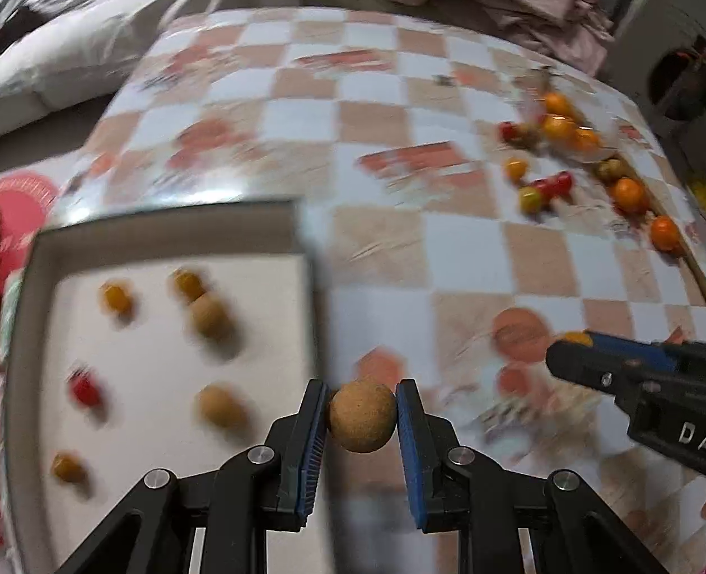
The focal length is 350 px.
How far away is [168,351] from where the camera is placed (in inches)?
7.28

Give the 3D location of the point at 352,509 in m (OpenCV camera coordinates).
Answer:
(-0.001, 0.124, 0.164)

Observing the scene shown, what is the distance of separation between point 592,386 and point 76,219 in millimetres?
365

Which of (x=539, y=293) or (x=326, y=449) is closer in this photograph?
(x=326, y=449)

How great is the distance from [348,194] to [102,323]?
197 mm

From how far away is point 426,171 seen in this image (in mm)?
264

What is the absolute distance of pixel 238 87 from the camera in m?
0.292

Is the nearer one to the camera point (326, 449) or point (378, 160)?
point (326, 449)

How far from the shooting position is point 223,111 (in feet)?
0.903

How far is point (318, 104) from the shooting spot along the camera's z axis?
0.940 ft

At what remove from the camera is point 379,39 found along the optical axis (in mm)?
352

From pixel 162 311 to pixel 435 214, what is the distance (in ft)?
0.658

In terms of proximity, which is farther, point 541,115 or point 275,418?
point 541,115

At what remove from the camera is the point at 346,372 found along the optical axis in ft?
0.644

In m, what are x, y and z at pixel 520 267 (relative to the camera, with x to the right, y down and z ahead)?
(0.125, -0.015, 0.237)

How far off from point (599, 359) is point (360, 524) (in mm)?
151

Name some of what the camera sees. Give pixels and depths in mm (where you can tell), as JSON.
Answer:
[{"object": "shallow white box", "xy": [312, 276]}, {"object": "round tan-brown fruit", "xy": [361, 416], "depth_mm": 104}]

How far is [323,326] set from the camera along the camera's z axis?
20.6cm
